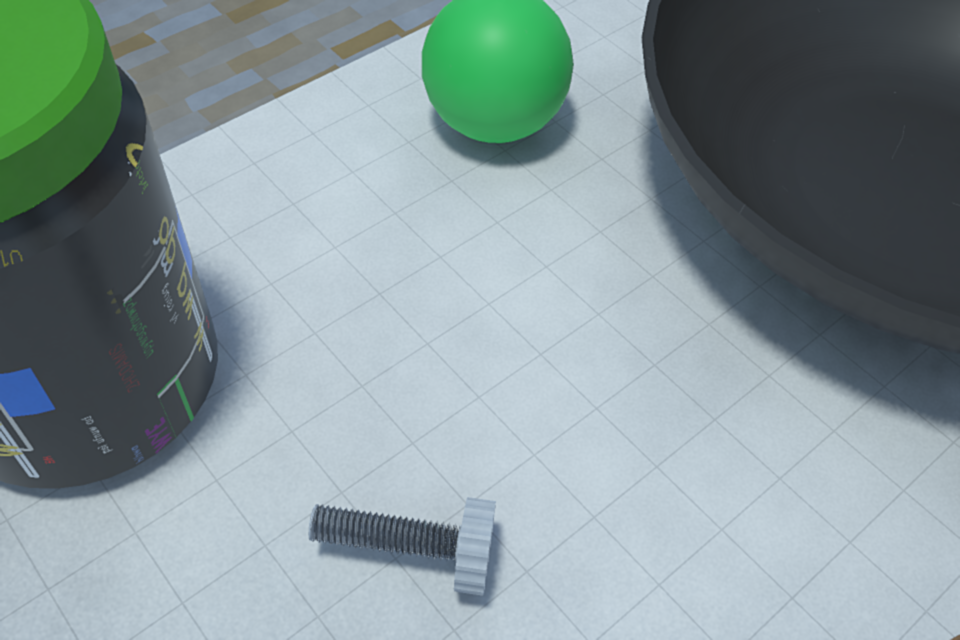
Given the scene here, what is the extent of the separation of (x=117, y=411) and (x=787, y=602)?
0.14 m

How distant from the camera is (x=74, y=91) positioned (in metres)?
0.15

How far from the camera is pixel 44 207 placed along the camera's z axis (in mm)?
157

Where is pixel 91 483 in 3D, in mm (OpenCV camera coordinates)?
(-87, 36, 217)

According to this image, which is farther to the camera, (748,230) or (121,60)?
(121,60)

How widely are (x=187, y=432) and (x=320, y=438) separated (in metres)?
0.03

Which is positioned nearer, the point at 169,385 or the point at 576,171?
the point at 169,385

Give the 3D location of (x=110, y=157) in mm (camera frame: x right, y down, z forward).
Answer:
(-63, -28, 166)

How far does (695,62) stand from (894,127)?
0.213 ft

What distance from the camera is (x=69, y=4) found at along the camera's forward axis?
16.3 cm

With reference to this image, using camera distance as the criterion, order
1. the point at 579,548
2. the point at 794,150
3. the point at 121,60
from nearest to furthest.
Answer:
the point at 579,548 → the point at 794,150 → the point at 121,60

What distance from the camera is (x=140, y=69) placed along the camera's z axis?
5.113ft

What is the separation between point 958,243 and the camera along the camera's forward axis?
0.26 m

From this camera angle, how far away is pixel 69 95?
0.15m

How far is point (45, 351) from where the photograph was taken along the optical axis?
0.569 ft

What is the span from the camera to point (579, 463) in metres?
0.22

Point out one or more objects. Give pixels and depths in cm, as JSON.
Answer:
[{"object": "ball", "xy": [497, 67], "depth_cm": 25.3}]

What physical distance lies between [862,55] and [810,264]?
0.13 m
